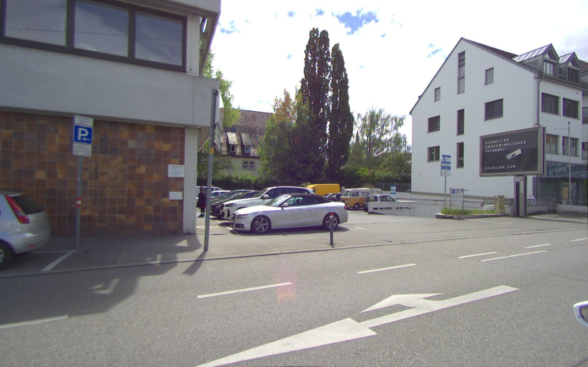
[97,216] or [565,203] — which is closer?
[97,216]

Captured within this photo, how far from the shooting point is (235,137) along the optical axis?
6437cm

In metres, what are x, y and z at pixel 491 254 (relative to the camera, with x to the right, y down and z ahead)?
(4.62, 1.56, 7.14)

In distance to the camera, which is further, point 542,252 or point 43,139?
point 43,139

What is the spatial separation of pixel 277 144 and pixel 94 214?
34.8 m

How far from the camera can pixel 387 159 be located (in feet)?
184

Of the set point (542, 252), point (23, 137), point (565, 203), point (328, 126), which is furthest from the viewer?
point (328, 126)

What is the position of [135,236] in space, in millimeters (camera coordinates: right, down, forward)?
(-4797, 1458, 8973)

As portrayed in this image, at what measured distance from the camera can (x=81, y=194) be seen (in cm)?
888

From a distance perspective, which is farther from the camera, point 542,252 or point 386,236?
point 386,236

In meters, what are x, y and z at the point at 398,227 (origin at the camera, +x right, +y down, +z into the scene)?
(3.99, 1.59, 11.79)

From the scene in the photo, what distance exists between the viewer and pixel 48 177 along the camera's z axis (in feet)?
28.2

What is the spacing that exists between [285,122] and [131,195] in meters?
34.3

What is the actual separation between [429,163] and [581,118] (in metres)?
15.0

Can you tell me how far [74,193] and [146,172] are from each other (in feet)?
6.48

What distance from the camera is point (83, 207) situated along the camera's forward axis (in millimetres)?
8895

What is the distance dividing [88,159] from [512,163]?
22904mm

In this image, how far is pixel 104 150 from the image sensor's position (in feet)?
29.7

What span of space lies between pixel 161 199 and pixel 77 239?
2.43 metres

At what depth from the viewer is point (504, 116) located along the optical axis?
86.4 feet

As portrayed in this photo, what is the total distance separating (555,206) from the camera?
22596 millimetres

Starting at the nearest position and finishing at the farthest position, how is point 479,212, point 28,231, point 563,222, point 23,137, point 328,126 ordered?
point 28,231 < point 23,137 < point 563,222 < point 479,212 < point 328,126

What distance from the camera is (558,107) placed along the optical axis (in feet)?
85.5
